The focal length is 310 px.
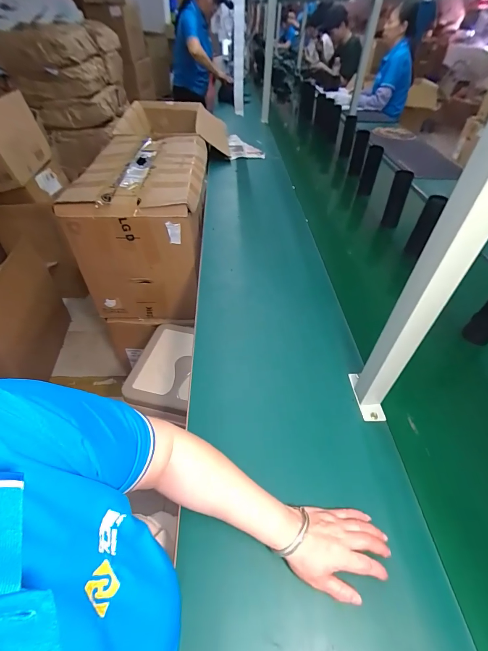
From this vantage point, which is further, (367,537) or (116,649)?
(367,537)

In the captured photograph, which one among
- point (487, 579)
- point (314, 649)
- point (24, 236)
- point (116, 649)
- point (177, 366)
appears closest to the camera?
point (116, 649)

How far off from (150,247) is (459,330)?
2.781 ft

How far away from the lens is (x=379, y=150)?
1209mm

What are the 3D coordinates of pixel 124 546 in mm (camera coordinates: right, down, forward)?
(-95, 175, 248)

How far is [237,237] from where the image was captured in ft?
3.343

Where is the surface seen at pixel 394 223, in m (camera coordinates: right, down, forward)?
(0.532, -0.362, 1.112)

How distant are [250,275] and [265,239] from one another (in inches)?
5.81

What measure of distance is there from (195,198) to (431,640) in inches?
39.10

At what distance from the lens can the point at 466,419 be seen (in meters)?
0.607

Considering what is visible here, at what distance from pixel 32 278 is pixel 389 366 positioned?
1.872 m

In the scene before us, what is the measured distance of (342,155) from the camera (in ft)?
5.464

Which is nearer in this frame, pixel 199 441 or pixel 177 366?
pixel 199 441

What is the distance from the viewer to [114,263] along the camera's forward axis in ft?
3.224

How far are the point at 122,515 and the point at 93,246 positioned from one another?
34.12 inches

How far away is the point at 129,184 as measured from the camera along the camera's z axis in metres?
0.949

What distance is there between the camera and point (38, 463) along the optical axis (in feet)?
0.678

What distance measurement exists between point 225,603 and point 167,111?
7.376 ft

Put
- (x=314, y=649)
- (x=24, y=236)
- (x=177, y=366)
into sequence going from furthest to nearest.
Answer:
(x=24, y=236)
(x=177, y=366)
(x=314, y=649)

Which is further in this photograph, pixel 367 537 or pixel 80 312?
pixel 80 312

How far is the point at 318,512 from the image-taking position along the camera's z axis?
42.4 centimetres

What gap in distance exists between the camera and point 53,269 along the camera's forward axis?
1652mm

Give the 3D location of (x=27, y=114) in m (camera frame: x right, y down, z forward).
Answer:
(-1.168, -1.137, 1.690)
